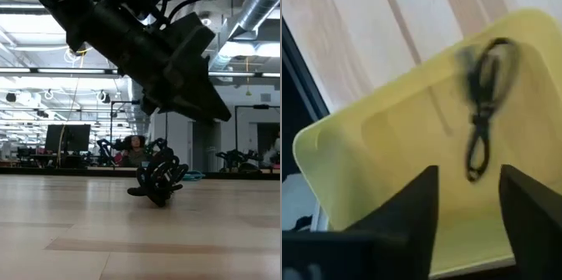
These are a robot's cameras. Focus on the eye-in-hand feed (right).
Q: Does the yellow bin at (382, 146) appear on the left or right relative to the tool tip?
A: left
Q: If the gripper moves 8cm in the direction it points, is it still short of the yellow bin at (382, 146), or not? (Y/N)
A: Y
